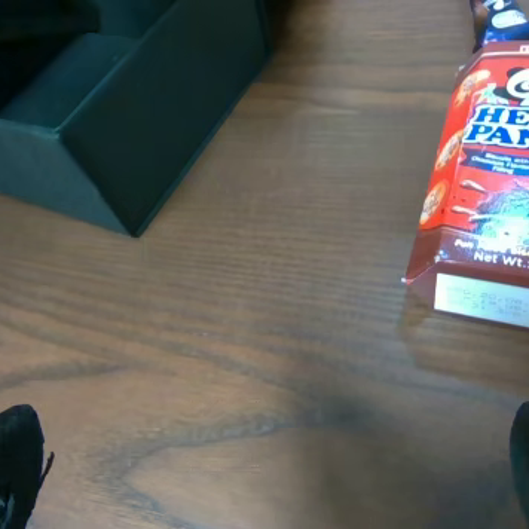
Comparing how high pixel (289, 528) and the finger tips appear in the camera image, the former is lower.
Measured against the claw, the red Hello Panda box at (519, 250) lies right.
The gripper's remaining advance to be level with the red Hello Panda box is 9 cm.
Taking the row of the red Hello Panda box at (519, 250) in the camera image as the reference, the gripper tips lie below it.
